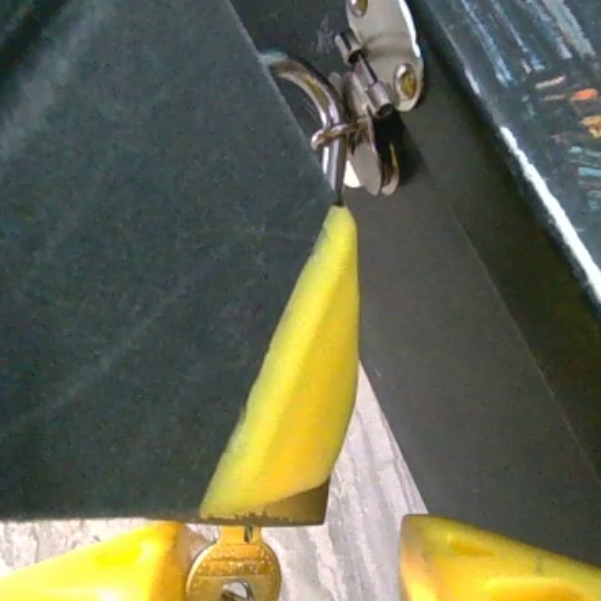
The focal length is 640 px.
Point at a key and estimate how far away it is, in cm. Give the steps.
Pixel: (232, 580)
Edges: (186, 587), (281, 582)
Size in pixels = √((281 − 186)² + (587 − 582)²) = 95 px
Real size ≈ 1.4 cm
Distance from the camera = focal length × real size / size in pixels = 640 × 1.4 / 95 = 9.4 cm
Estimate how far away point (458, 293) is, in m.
0.110
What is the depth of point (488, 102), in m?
0.086
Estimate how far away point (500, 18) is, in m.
0.089
